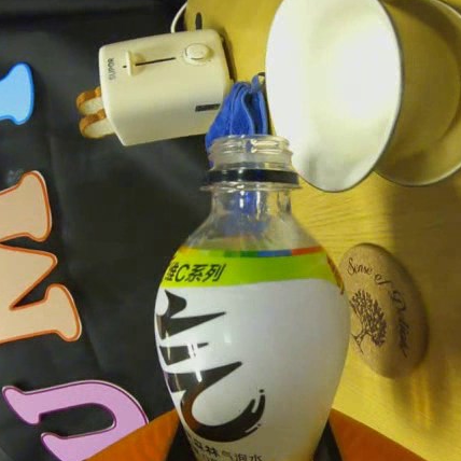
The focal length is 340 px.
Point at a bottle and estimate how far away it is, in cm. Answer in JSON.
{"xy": [250, 293], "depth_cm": 7.8}
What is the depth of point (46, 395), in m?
0.577
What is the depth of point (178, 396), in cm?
8.8
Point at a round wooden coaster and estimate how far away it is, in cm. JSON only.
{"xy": [399, 344], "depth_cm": 17.9}
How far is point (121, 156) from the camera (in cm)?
58.8
